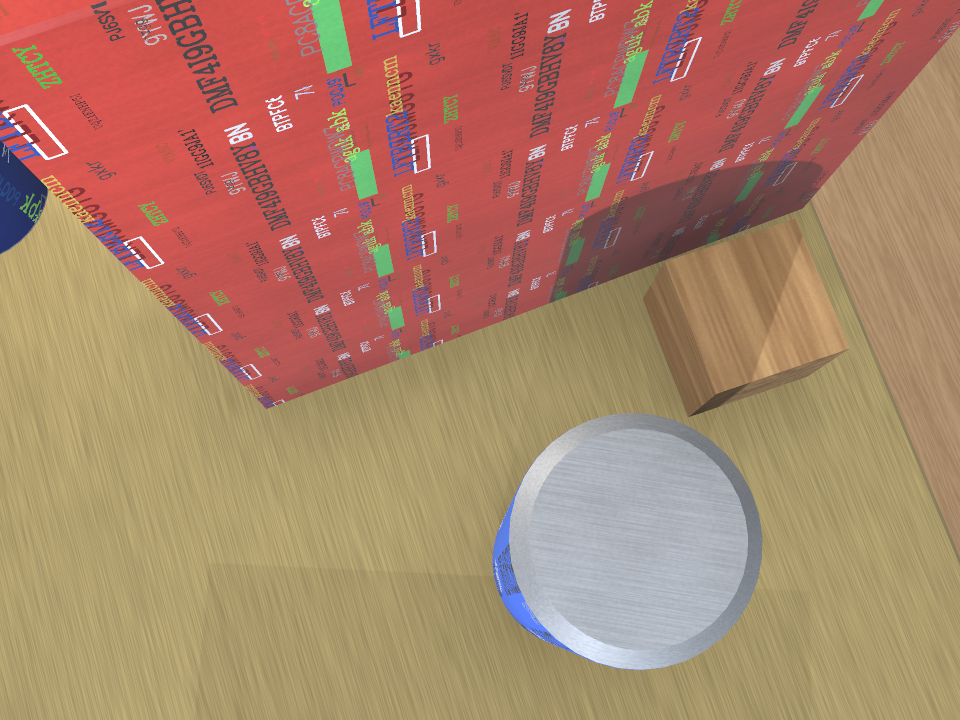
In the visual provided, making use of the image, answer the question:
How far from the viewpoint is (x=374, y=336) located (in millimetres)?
336

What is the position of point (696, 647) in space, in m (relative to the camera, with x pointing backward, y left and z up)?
(-0.231, -0.044, -0.058)

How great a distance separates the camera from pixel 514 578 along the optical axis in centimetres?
23.9

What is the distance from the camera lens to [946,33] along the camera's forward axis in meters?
0.269

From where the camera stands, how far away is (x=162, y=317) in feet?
1.244

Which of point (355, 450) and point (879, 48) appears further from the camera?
point (355, 450)

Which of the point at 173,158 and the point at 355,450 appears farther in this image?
the point at 355,450

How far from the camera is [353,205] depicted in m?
0.230

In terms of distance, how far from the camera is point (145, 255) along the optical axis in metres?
0.214

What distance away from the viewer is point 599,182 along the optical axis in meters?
0.277

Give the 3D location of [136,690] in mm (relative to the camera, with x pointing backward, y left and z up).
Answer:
(-354, 107, -103)

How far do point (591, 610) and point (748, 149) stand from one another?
13.5 cm

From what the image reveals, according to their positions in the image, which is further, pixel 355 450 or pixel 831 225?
pixel 831 225

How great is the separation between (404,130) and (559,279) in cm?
15.6

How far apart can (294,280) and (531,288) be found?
0.109 metres

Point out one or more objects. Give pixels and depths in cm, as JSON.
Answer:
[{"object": "can", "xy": [630, 543], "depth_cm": 23.3}]

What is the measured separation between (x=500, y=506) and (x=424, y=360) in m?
0.054

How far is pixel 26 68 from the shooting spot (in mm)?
144
